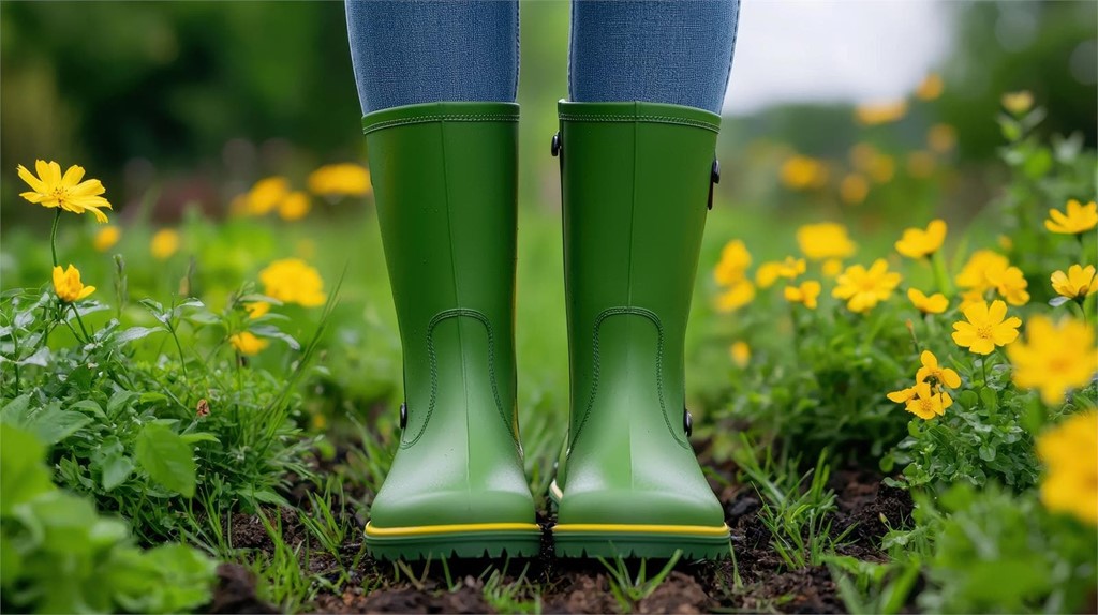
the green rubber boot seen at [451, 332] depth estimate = 110.3cm
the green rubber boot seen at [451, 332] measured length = 32.1cm
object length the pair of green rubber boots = 32.0cm
